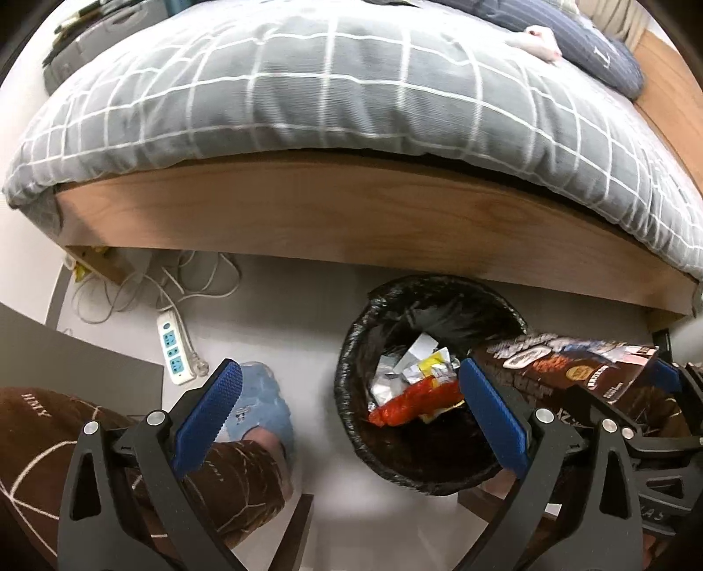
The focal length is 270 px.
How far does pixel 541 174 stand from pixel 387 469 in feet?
1.06

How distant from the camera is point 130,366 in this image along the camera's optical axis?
1.437 ft

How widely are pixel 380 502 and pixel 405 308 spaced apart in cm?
42.8

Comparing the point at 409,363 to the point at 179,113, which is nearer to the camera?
the point at 179,113

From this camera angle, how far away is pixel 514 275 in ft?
1.07

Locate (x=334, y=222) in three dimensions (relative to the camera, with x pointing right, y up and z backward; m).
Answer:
(-0.015, 0.067, -0.271)

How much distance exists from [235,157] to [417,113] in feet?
0.49

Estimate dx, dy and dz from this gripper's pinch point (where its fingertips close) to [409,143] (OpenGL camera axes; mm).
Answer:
(38, 126, -20)

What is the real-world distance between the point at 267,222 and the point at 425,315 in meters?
0.27

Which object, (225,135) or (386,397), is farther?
(386,397)

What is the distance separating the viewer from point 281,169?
0.20 m

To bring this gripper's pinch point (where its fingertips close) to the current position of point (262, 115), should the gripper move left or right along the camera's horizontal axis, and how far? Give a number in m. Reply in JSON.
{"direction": "left", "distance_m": 0.055}

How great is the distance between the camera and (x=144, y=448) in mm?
48

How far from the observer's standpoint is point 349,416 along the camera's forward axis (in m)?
0.28

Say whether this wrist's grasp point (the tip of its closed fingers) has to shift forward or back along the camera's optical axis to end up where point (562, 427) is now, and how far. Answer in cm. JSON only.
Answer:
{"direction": "back", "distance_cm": 7.5}

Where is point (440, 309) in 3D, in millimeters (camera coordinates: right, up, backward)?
(136, -31, -389)

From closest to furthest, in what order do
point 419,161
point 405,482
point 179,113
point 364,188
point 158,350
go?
point 179,113 → point 419,161 → point 364,188 → point 405,482 → point 158,350

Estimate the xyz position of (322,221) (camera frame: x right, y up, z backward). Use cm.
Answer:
(-2.7, 6.9, -27.0)

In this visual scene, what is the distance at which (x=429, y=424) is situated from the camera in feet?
1.46

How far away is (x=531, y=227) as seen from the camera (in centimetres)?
23.0

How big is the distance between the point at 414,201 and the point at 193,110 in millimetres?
197

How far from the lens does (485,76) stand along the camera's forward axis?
0.390 ft

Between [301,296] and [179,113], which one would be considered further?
[301,296]

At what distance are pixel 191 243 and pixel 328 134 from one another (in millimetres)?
280

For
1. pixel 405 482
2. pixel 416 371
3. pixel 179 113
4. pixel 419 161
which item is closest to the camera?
pixel 179 113

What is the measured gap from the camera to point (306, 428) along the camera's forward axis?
0.49 m

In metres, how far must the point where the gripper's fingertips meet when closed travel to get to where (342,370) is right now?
0.17
